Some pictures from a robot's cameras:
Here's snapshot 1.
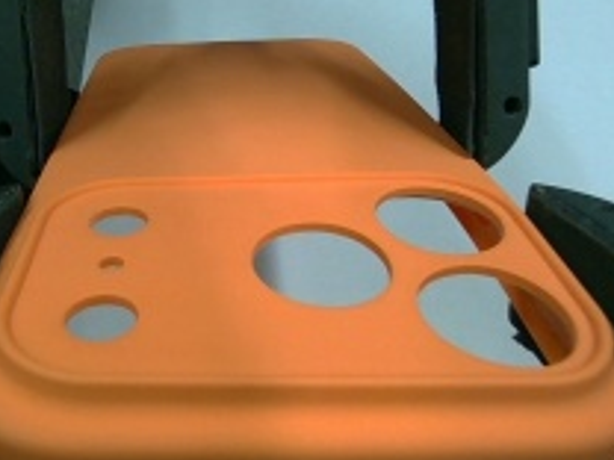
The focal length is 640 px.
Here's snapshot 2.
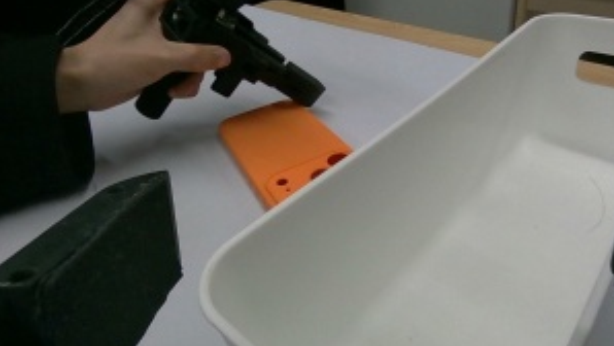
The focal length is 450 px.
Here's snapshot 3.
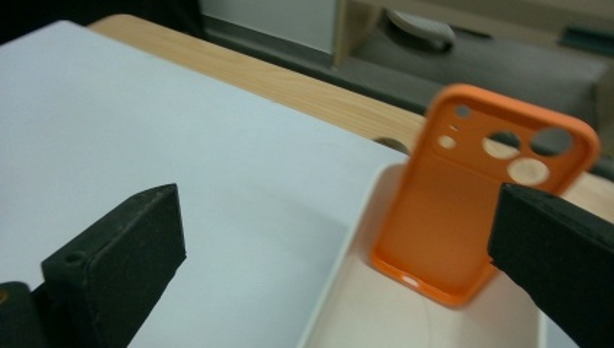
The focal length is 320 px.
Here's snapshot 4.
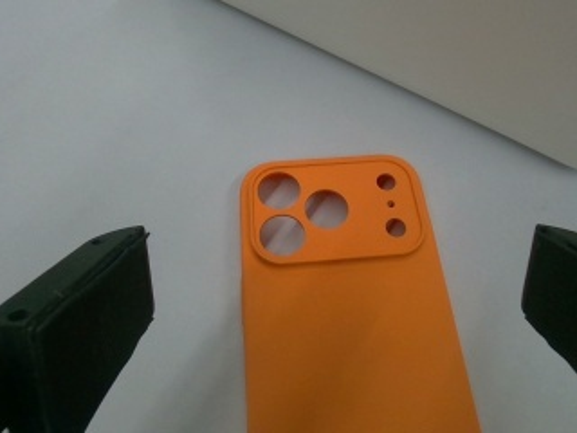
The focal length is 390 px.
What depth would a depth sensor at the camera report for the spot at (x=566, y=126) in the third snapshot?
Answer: It's about 14.0cm away.
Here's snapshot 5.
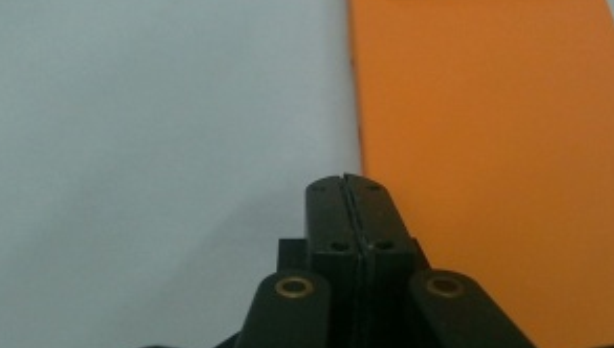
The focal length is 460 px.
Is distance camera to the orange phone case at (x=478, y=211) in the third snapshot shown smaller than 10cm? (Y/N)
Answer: N
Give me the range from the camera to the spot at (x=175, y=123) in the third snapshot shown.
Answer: The spot at (x=175, y=123) in the third snapshot shown sits about 35.7cm away.
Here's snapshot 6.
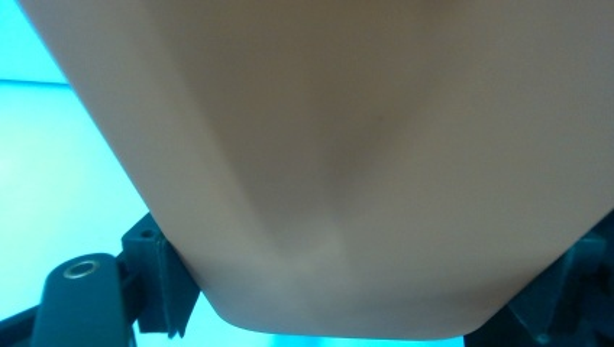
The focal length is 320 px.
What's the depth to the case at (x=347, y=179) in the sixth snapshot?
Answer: Approximately 5.3cm.
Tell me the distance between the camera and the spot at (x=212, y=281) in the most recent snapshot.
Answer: Its depth is about 8.0cm.
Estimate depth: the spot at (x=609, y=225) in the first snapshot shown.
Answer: 8.3cm or so.
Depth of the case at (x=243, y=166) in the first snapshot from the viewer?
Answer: The camera is 9.4cm from the case at (x=243, y=166) in the first snapshot.
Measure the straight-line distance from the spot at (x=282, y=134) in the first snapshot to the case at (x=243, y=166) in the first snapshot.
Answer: ~1.7cm
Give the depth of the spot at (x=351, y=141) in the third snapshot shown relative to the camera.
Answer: Maybe 34.6cm.
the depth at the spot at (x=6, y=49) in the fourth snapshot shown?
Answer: 20.5cm.
